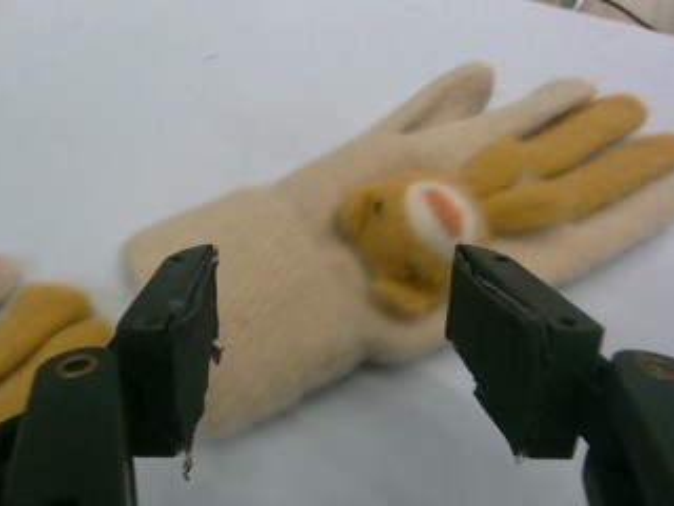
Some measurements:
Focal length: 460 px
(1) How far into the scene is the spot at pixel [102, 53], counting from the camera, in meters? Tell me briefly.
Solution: The estimated depth of the spot at pixel [102, 53] from the camera is 0.222 m.
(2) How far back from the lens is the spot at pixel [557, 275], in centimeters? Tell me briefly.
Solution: Looking through the camera, the spot at pixel [557, 275] is about 15.1 cm away.
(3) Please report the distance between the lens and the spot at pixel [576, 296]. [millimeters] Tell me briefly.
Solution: The z-distance from the camera to the spot at pixel [576, 296] is 157 mm.
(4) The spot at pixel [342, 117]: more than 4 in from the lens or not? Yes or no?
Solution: yes
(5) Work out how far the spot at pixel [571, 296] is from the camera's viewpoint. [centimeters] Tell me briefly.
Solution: The spot at pixel [571, 296] has a depth from the camera of 15.7 cm.
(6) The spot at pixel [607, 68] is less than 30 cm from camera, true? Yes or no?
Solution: yes
